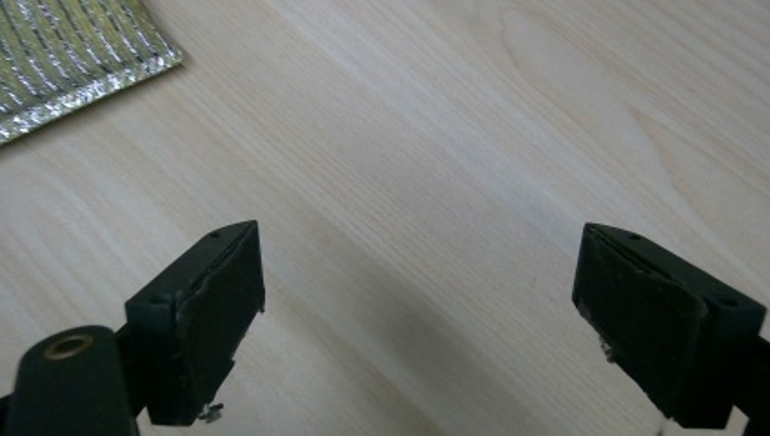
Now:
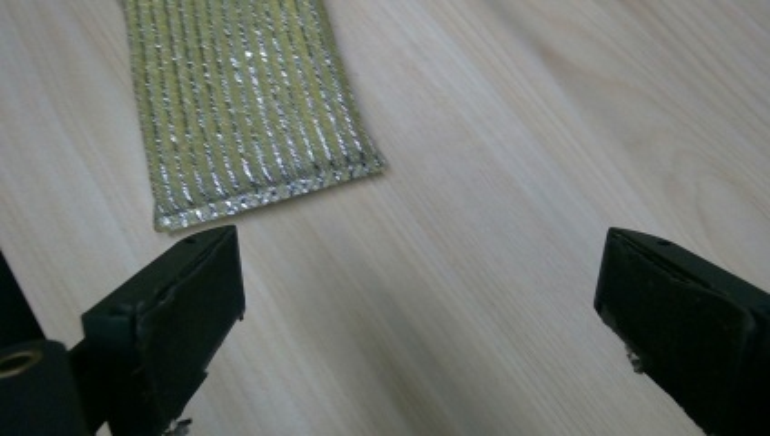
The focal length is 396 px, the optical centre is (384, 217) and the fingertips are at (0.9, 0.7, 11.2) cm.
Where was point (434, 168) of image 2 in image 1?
[239, 52]
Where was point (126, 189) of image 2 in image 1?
out of view
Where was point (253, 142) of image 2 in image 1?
[22, 48]
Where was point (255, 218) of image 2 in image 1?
[57, 134]
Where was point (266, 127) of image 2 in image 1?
[34, 31]
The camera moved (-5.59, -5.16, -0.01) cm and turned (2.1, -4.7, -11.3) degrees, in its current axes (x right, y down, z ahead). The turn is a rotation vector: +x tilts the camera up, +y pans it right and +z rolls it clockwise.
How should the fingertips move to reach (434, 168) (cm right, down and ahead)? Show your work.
Same point in image 1: (239, 52)
Lens distortion: small
Without the rotation = (239, 52) rotated by (-2.1, 4.7, 11.3) degrees = (309, 51)
Disparity in x = 309 - 434 = -125 px
Pixels from centre = 309 - 384 = -75 px
Depth = (focal length * move right - pixels from centre * move ahead) / disparity = (396 * (-5.59) - (-75) * (-0.01)) / (-125) = (-2213.64 - 0.75) / (-125) = -2214.39 / (-125) = 17.7 cm
Right of the camera = (x - centre x) * depth / focal length = (434 - 384) * 17.7 / 396 = 2.2 cm
Down from the camera = (y - centre y) * depth / focal length = (168 - 217) * 17.7 / 396 = -2.2 cm
Offset = (right, down, depth) - fingertips = (2.2, -2.2, 17.7) - (0.9, 0.7, 11.2) = (1.3, -2.9, 6.5) cm
Between the fingers? no
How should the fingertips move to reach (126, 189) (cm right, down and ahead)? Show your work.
Same point in image 1: out of view, so can't triangulate
Estimated depth ~ 16.8 cm
Right of the camera ~ -11.1 cm
Down from the camera ~ -1.2 cm
Offset = (right, down, depth) - fingertips = (-11.1, -1.2, 16.8) - (0.9, 0.7, 11.2) = (-12.0, -1.9, 5.6) cm
Between the fingers? no
